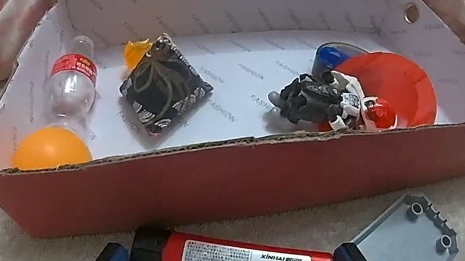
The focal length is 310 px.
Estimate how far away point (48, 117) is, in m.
0.153
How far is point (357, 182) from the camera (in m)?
0.127
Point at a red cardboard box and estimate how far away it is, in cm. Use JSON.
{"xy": [249, 178], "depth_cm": 10.9}
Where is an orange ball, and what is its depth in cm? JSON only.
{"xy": [53, 150], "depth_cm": 11.0}
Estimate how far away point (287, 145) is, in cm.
9.8
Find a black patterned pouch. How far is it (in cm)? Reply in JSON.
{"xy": [165, 89], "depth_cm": 14.9}
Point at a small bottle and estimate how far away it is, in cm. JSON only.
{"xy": [70, 82], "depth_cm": 15.1}
